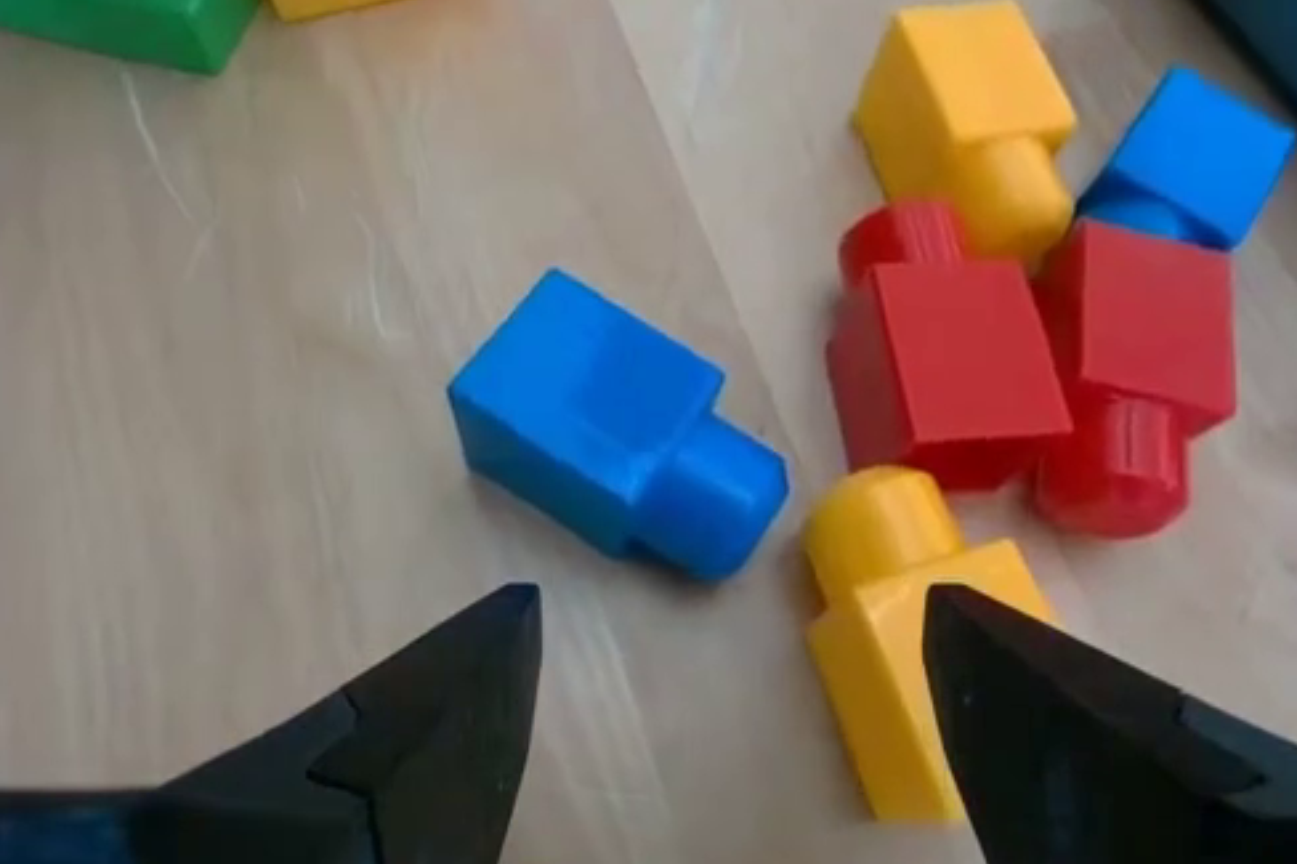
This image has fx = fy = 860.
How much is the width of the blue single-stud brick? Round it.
around 4 centimetres
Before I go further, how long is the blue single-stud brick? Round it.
around 6 centimetres
